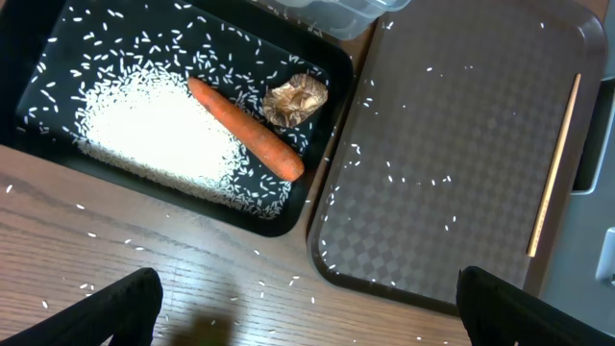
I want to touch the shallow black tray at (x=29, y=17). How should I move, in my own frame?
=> left by 22.8 cm / up by 7.5 cm / forward by 21.1 cm
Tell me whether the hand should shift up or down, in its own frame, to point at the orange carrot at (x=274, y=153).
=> down
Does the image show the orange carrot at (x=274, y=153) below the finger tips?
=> no
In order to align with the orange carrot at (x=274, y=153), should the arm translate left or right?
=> left
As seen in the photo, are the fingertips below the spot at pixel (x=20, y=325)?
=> no
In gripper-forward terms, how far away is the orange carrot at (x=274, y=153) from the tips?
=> roughly 19.7 cm
